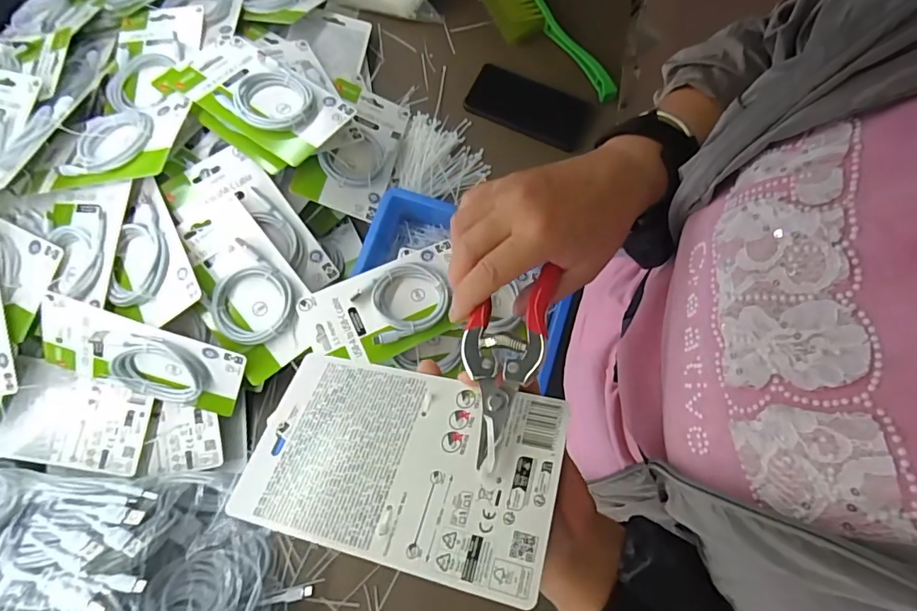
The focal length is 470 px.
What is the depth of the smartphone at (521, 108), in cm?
65.9
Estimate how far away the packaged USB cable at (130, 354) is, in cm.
45.8
